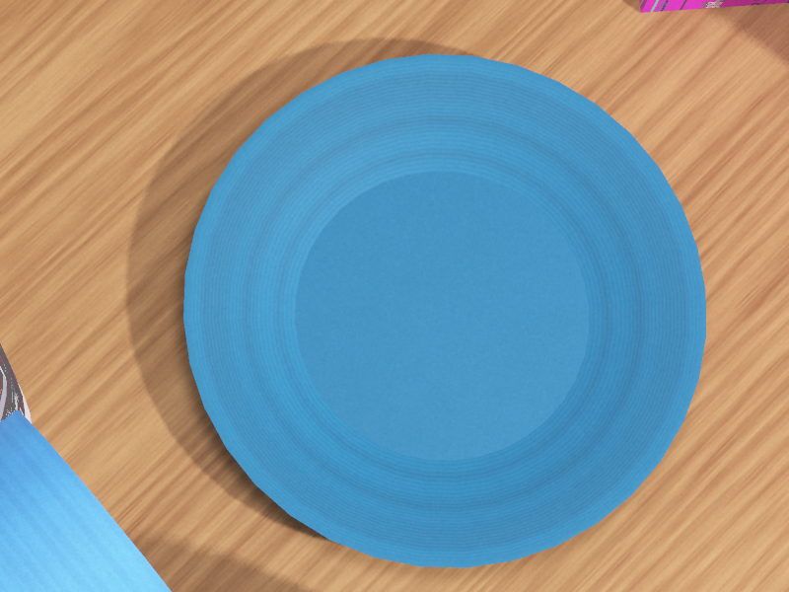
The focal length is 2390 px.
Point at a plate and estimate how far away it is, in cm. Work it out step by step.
Position in the image: (445, 311)
Opposite edges: (184, 304), (705, 317)
Size in the image = √((705 - 184)² + (317 - 304)²) = 521 px
Real size ≈ 21.8 cm
Distance from the camera = focal length × real size / size in the image = 2390 × 21.8 / 521 = 100.0 cm
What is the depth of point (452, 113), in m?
1.03
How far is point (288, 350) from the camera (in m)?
1.01
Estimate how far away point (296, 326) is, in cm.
101.2
